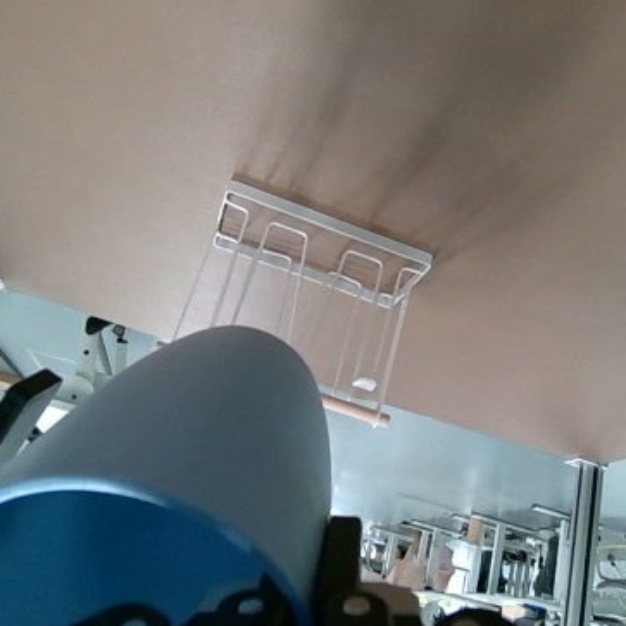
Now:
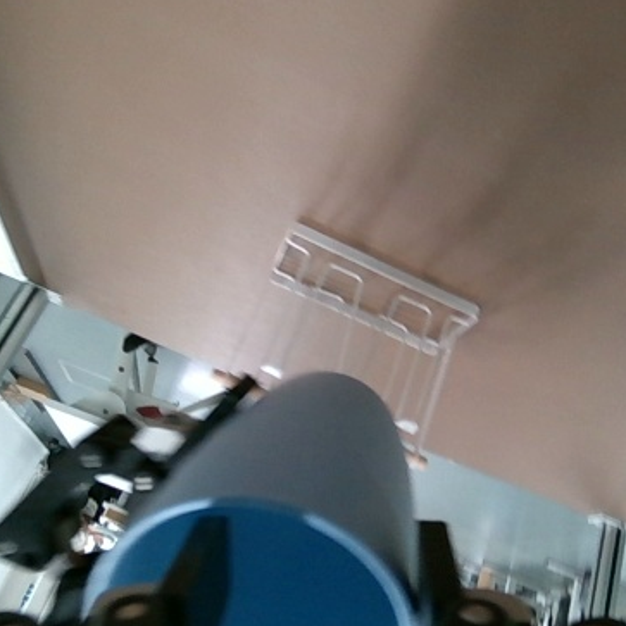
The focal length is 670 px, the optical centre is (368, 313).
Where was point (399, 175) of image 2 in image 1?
[331, 118]
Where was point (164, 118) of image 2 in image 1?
[74, 75]
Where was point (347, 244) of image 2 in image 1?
[287, 199]
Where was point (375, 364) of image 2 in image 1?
[333, 324]
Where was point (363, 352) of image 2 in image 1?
[320, 312]
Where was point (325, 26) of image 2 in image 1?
out of view
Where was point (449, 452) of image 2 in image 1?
[420, 407]
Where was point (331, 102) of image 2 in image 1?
[248, 42]
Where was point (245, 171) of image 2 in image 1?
[169, 128]
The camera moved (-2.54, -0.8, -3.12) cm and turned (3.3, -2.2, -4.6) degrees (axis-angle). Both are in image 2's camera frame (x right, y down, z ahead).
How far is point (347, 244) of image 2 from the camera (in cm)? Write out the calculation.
In image 1: (287, 199)
Lens distortion: small
Without the rotation = (287, 199) rotated by (-3.3, 2.2, 4.6) degrees = (321, 234)
Shift in x = 321 − 347 = -26 px
Pixels from centre = 321 − 368 = -47 px
Depth = (focal length × move right − pixels from centre × move ahead) ÷ shift = (670 × (-2.54) − (-47) × (-3.12)) ÷ (-26) = (-1701.8 − 146.64) ÷ (-26) = -1848.44 ÷ (-26) = 71.1 cm
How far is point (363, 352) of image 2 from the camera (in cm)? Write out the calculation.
In image 1: (320, 312)
Lens distortion: small
Without the rotation = (320, 312) rotated by (-3.3, 2.2, 4.6) degrees = (344, 348)
Shift in x = 344 − 363 = -19 px
Pixels from centre = 344 − 368 = -24 px
Depth = (focal length × move right − pixels from centre × move ahead) ÷ shift = (670 × (-2.54) − (-24) × (-3.12)) ÷ (-19) = (-1701.8 − 74.88) ÷ (-19) = -1776.68 ÷ (-19) = 93.5 cm
